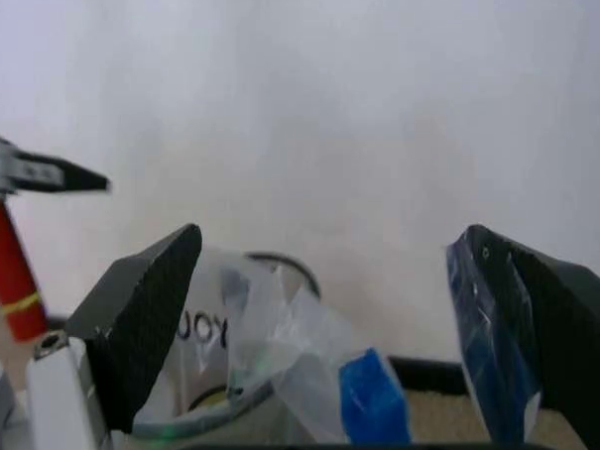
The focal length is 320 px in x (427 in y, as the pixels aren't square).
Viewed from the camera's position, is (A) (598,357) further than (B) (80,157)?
No

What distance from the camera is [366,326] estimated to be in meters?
0.580

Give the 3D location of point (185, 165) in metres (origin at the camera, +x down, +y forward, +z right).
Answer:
(-0.085, 0.609, -0.215)

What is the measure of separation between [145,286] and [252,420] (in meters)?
0.208

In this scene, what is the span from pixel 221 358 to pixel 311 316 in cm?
13.0

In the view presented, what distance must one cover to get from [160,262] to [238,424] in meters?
0.202

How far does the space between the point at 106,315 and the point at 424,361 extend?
22.67 inches

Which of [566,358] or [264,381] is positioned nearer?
[566,358]

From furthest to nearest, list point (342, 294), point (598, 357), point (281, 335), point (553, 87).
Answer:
point (342, 294) > point (553, 87) > point (281, 335) > point (598, 357)

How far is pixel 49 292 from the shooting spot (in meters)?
0.880

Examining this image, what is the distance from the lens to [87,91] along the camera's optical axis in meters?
0.636

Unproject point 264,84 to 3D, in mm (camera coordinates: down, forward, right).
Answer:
(-168, 516, -57)

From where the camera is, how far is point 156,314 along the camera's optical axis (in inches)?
3.56

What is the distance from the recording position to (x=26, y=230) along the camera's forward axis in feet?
2.728

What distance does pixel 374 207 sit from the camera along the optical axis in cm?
51.4

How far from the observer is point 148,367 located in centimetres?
8.5

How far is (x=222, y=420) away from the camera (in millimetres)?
258

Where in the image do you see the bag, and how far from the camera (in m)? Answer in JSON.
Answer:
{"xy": [284, 354], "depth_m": 0.241}
